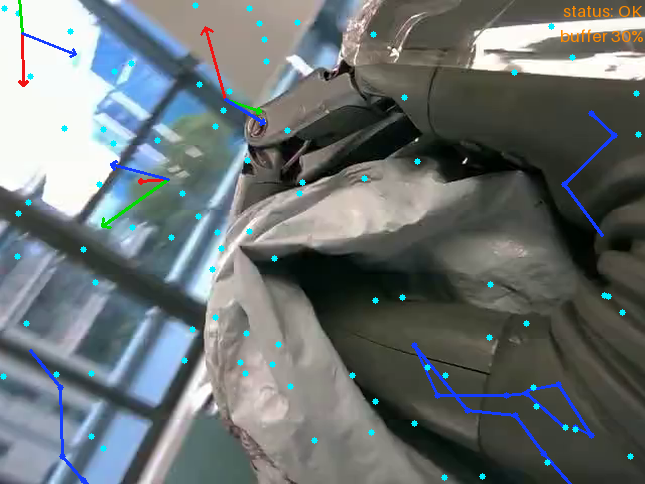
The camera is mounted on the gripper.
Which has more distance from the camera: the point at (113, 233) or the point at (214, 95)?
The point at (214, 95)
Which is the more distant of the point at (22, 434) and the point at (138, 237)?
The point at (138, 237)
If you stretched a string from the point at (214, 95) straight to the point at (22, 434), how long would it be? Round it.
About 252 centimeters
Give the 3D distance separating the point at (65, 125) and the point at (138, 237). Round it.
About 82 centimeters
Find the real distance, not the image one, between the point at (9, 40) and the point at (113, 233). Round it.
About 129 centimeters
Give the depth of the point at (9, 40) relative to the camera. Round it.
About 243 centimeters
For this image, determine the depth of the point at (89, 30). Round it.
About 274 centimeters
